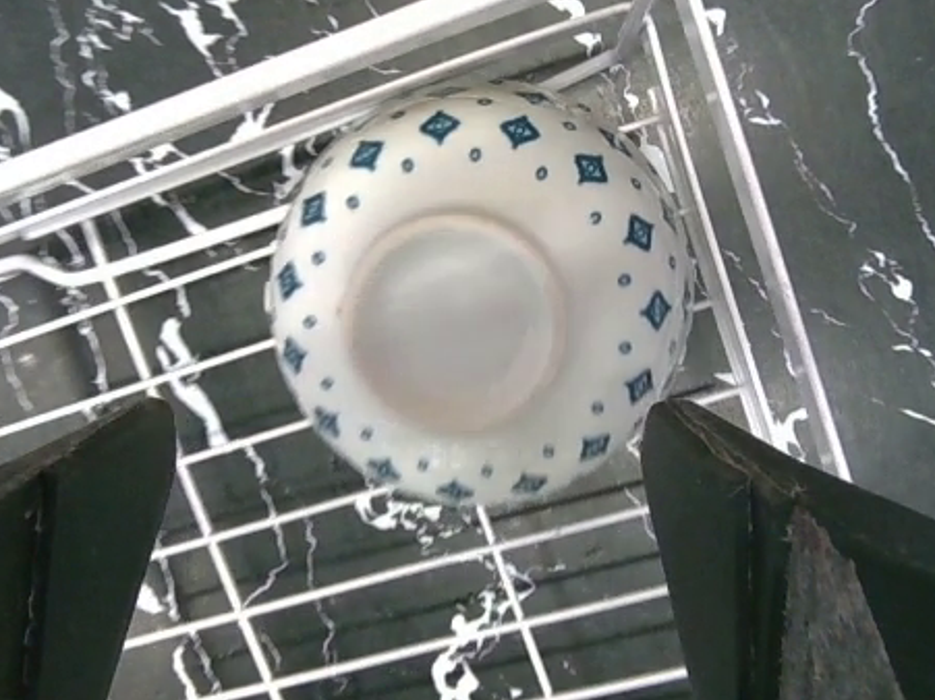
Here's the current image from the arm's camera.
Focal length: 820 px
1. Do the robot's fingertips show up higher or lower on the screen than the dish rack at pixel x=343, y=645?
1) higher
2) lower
1
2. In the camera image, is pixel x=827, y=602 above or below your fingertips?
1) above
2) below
2
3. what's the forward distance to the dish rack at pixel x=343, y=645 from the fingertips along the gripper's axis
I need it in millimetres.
18 mm
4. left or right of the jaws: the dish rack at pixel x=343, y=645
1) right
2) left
2
